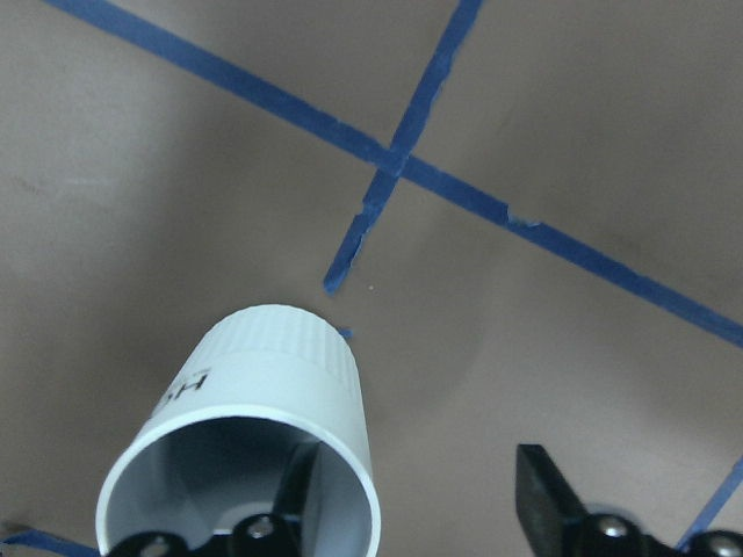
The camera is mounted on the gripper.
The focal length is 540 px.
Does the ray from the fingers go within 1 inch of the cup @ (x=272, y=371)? no
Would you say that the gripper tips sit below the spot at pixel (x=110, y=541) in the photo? no
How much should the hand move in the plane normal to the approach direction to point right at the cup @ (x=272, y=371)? left 4.6 cm and up 2.5 cm
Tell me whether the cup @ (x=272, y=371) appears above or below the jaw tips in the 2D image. above
